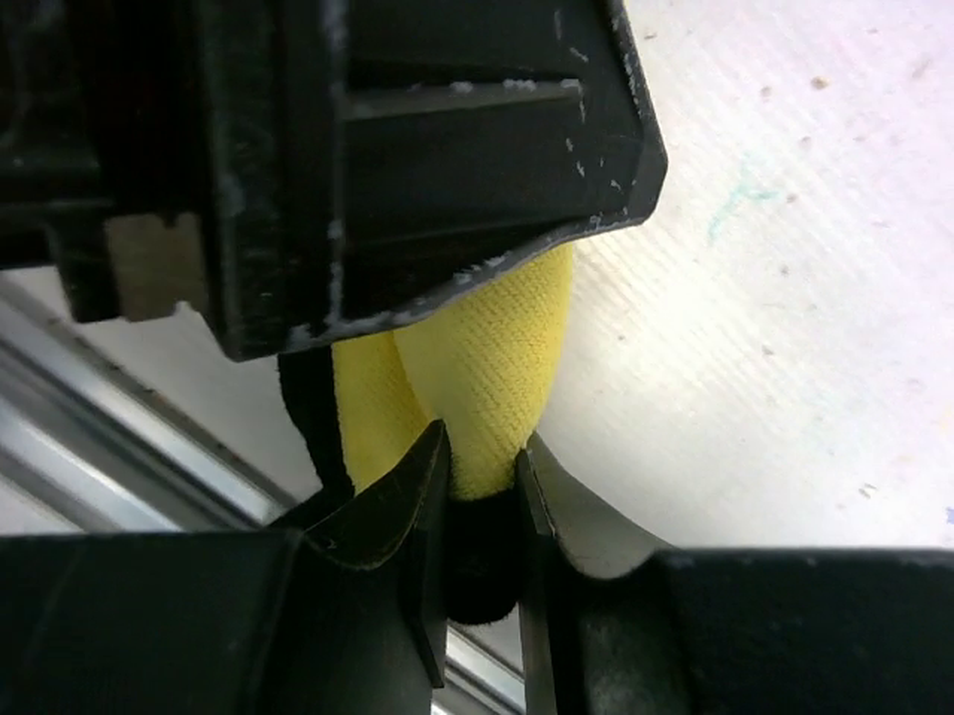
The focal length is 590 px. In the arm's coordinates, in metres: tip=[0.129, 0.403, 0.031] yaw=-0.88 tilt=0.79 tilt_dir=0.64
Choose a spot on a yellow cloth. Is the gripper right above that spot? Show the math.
Yellow cloth: at (474, 365)
Where the gripper would land: (483, 437)
Offset right in the image ≈ -0.003 m
Offset up in the image ≈ 0.020 m
Image right, in the arm's axes = (cos(yaw), sin(yaw)) = (cos(-0.88), sin(-0.88)) = (0.637, -0.771)
Image up, in the arm's axes = (-sin(yaw), cos(yaw)) = (0.771, 0.637)
Move = offset right * image right + offset up * image up = -0.003 * (0.637, -0.771) + 0.020 * (0.771, 0.637) = (0.014, 0.015) m
Goal = tip + move = (0.129, 0.403) + (0.014, 0.015) = (0.143, 0.418) m
Distance to move = sqrt(0.014^2 + 0.015^2) = 0.021 m
Lined up (within 0.02 m)? 0.021 >= 0.02, so no
